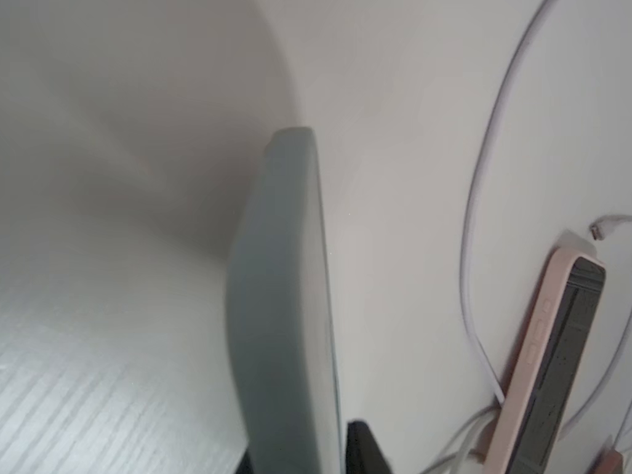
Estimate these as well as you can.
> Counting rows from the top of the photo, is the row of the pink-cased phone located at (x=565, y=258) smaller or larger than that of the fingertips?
smaller
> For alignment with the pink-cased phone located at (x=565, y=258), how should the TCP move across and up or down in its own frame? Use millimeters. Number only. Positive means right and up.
(153, -55)
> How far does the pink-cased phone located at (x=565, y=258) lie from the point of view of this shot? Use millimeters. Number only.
254
